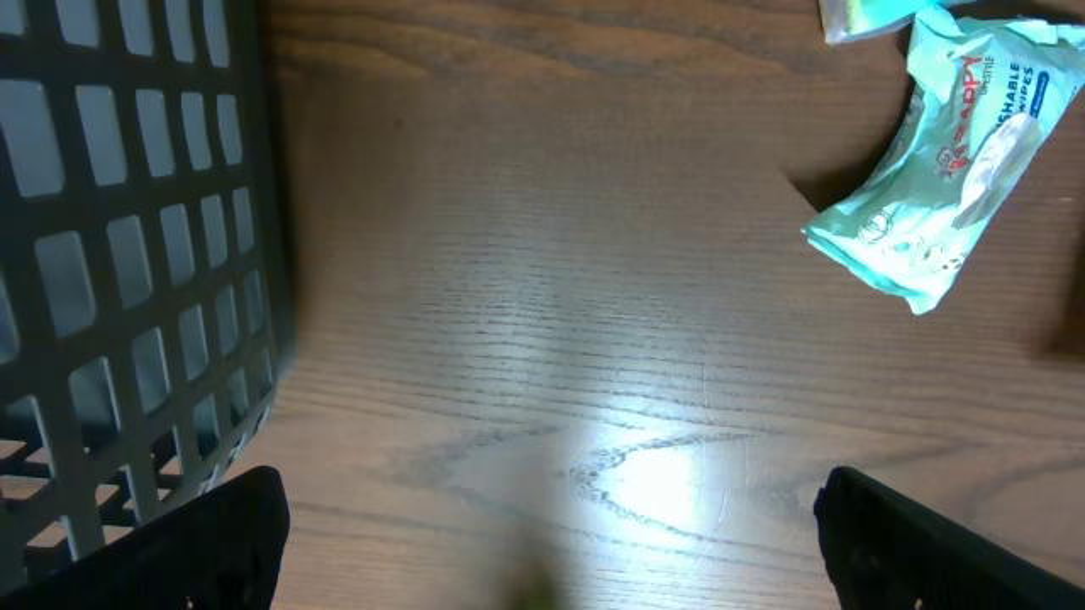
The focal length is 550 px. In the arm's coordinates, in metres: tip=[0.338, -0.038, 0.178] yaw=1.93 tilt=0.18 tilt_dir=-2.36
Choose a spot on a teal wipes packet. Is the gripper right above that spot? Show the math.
Teal wipes packet: pixel (995, 70)
Where the gripper would land: (573, 264)
Error right in the image ≈ 0.152 m
Error up in the image ≈ 0.086 m
Image right, in the arm's axes = (cos(yaw), sin(yaw)) = (cos(1.93), sin(1.93)) = (-0.352, 0.936)
Image up, in the arm's axes = (-sin(yaw), cos(yaw)) = (-0.936, -0.352)
Move = error right × image right + error up × image up = 0.152 × (-0.352, 0.936) + 0.086 × (-0.936, -0.352) = (-0.134, 0.112) m
Goal = tip + move = (0.338, -0.038) + (-0.134, 0.112) = (0.204, 0.074) m
Length of the move = √((-0.134)² + 0.112²) = 0.175 m
Lined up (within 0.02 m)? 0.175 ≥ 0.02, so no
